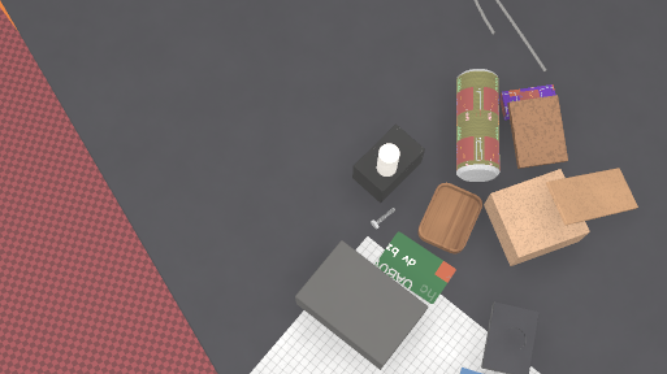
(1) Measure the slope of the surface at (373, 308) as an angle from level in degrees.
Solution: 0 deg.
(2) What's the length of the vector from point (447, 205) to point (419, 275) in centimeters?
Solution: 9.8 cm.
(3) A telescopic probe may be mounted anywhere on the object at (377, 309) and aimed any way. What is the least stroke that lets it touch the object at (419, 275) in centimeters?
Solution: 1.0 cm.
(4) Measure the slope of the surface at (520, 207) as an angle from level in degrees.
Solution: 0 deg.
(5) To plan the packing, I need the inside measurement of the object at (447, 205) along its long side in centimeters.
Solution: 7.4 cm.
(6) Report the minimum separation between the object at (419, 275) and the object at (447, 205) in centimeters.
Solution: 0.8 cm.
